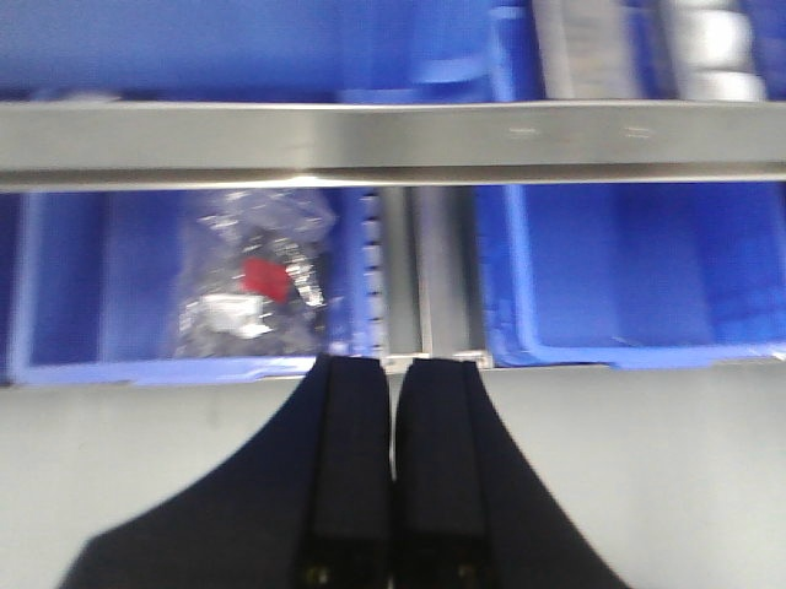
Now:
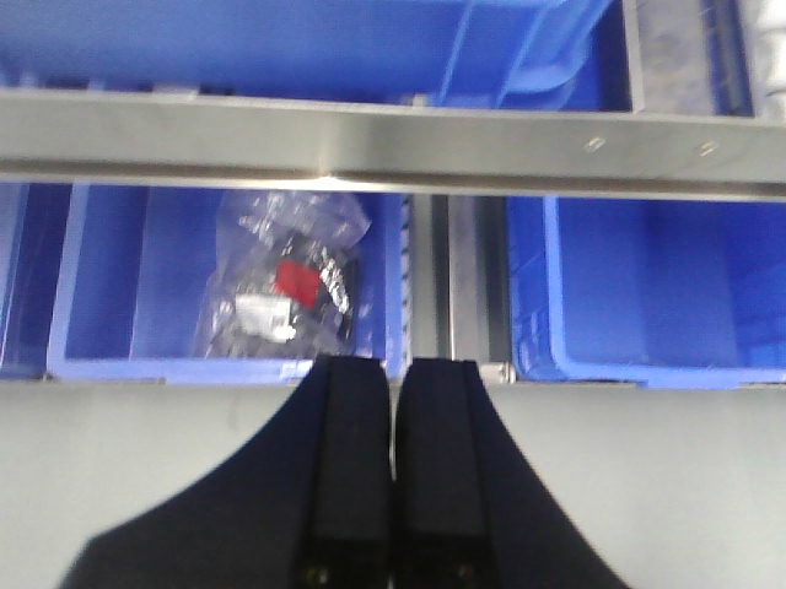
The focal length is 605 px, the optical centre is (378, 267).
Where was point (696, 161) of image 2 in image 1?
[635, 143]
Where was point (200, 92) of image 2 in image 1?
[117, 92]
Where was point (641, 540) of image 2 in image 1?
[623, 520]
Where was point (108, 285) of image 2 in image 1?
[72, 290]
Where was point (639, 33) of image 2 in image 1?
[564, 16]
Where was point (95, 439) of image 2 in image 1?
[71, 446]
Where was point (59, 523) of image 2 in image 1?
[39, 531]
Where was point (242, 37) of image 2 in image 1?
[145, 34]
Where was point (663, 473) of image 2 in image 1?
[643, 452]
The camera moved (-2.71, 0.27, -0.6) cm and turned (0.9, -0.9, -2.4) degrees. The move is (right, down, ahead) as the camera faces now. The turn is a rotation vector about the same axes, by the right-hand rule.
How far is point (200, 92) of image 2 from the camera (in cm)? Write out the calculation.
Same point in image 1: (117, 92)
Lens distortion: small
Without the rotation = (117, 92) rotated by (-0.9, 0.9, 2.4) degrees = (137, 93)
Parallax in x = 137 - 200 = -63 px
Pixels from centre = 137 - 378 = -241 px
Depth = (focal length * move right - pixels from centre * move ahead) / parallax = (605 * (-2.71) - (-241) * (-0.6)) / (-63) = (-1639.55 - 144.6) / (-63) = -1784.15 / (-63) = 28.3 cm
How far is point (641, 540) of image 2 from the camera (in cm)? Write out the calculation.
Same point in image 1: (623, 520)
Lens distortion: small
Without the rotation = (623, 520) rotated by (-0.9, 0.9, 2.4) degrees = (625, 543)
Parallax in x = 625 - 641 = -16 px
Pixels from centre = 625 - 378 = 247 px
Depth = (focal length * move right - pixels from centre * move ahead) / parallax = (605 * (-2.71) - 247 * (-0.6)) / (-16) = (-1639.55 - (-148.2)) / (-16) = -1491.35 / (-16) = 93.2 cm
